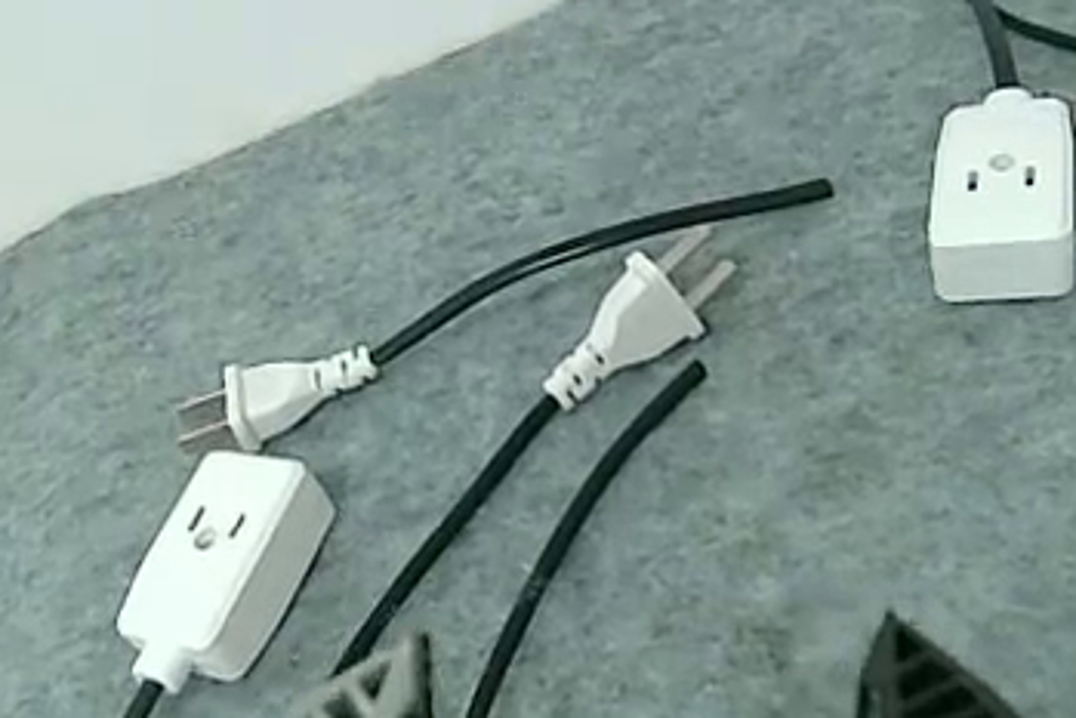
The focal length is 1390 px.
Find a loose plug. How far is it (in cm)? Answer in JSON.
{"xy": [633, 306], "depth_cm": 32.5}
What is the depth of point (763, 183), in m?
0.367
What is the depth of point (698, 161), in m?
0.383
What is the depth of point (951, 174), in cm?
31.7
